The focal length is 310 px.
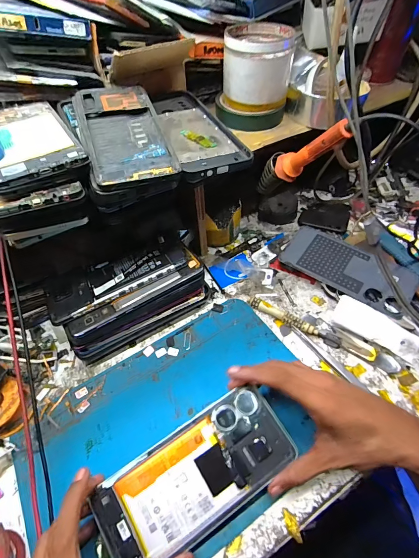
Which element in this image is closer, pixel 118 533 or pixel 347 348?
pixel 118 533

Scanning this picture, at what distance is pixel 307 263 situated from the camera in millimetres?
414

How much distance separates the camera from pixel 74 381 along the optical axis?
349mm

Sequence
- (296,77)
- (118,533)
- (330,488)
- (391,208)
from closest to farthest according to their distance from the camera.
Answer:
(118,533), (330,488), (296,77), (391,208)

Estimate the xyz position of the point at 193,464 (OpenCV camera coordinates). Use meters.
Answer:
(-0.013, 0.160, 0.263)

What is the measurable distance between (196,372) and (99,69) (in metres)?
0.351

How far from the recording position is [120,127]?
0.303 metres

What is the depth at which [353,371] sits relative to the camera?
1.110 ft

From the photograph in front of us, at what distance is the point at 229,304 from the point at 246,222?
0.548ft

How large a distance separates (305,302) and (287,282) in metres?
0.039

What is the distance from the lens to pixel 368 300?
0.374 m

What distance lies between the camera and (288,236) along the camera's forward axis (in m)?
0.472

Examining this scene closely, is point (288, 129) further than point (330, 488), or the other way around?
point (288, 129)

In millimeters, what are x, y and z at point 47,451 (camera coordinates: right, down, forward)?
(-159, 169, 300)

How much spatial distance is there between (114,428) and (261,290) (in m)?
0.241

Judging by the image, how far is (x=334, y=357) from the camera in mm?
347

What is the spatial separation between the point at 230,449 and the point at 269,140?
1.150ft

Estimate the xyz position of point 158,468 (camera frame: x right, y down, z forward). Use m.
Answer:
(-0.043, 0.161, 0.261)

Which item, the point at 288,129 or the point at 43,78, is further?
the point at 288,129

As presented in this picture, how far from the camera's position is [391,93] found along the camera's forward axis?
0.476m

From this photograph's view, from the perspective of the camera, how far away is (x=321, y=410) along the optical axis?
0.238 m

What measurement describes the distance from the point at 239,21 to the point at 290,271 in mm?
327

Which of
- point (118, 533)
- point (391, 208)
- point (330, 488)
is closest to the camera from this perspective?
point (118, 533)
